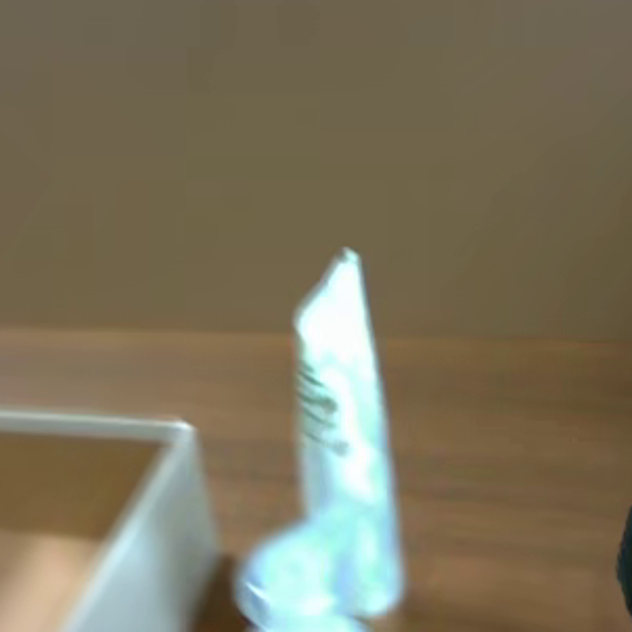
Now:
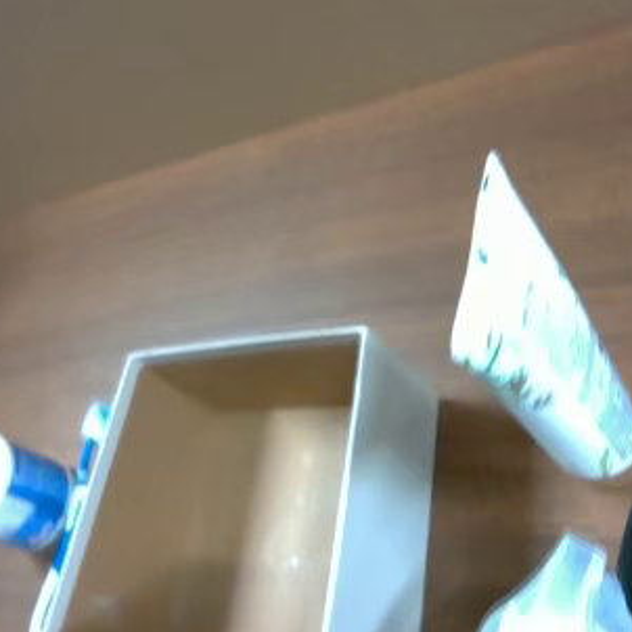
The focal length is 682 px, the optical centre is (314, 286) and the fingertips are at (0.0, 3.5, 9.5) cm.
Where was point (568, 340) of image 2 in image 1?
[368, 416]
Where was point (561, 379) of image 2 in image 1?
[359, 442]
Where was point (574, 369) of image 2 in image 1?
[368, 444]
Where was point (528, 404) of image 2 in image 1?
[328, 446]
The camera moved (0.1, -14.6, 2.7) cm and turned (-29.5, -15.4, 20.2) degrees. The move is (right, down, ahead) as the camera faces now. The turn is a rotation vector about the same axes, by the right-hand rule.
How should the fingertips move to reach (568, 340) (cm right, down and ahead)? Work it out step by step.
In image 1: (368, 416)
Lens distortion: small
With the camera's turn undone = (368, 416) rotated by (29.5, 15.4, -20.2) degrees = (549, -10)
Parallax in y = -10 - 340 = -350 px
Pixels from centre = -10 - 286 = -296 px
Depth = (focal length × move down - pixels from centre × move ahead) / parallax = (682 × (-14.6) - (-296) × 2.7) / (-350) = (-9957.2 - (-799.2)) / (-350) = -9158 / (-350) = 26.2 cm
Right of the camera = (x - centre x) × depth / focal length = (568 - 314) × 26.2 / 682 = 9.8 cm
Down from the camera = (y - centre y) × depth / focal length = (340 - 286) × 26.2 / 682 = 2.1 cm
Offset = (right, down, depth) - fingertips = (9.8, 2.1, 26.2) - (0.0, 3.5, 9.5) = (9.8, -1.4, 16.7) cm
Between the fingers? no
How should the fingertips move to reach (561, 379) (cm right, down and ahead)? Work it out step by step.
In image 1: (359, 442)
Lens distortion: small
With the camera's turn undone = (359, 442) rotated by (29.5, 15.4, -20.2) degrees = (546, 23)
Parallax in y = 23 - 379 = -356 px
Pixels from centre = 23 - 286 = -263 px
Depth = (focal length × move down - pixels from centre × move ahead) / parallax = (682 × (-14.6) - (-263) × 2.7) / (-356) = (-9957.2 - (-710.1)) / (-356) = -9247.1 / (-356) = 26.0 cm
Right of the camera = (x - centre x) × depth / focal length = (561 - 314) × 26.0 / 682 = 9.4 cm
Down from the camera = (y - centre y) × depth / focal length = (379 - 286) × 26.0 / 682 = 3.5 cm
Offset = (right, down, depth) - fingertips = (9.4, 3.5, 26.0) - (0.0, 3.5, 9.5) = (9.4, 0.0, 16.5) cm
Between the fingers? no
